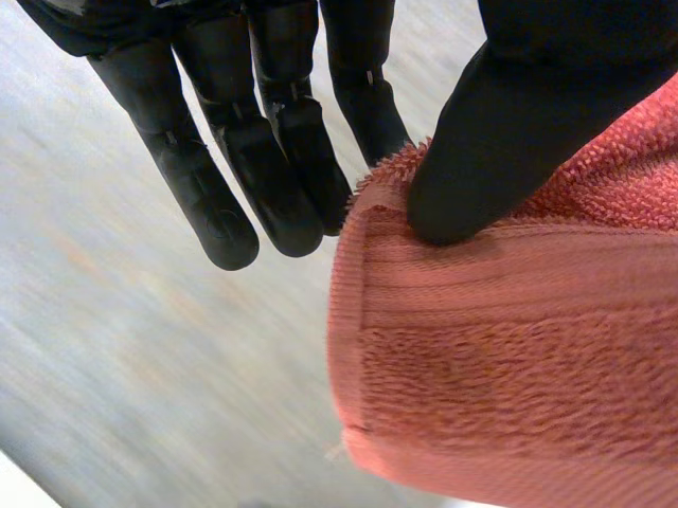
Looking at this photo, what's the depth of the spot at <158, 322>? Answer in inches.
21.1 in.

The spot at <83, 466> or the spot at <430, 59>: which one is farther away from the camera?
I think the spot at <430, 59>.

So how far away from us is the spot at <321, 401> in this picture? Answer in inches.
Its depth is about 21.3 in.

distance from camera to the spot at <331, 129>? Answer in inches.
About 23.2 in.

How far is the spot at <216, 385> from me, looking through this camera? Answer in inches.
Depth: 21.0 in.

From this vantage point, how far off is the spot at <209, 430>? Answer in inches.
Approximately 20.7 in.

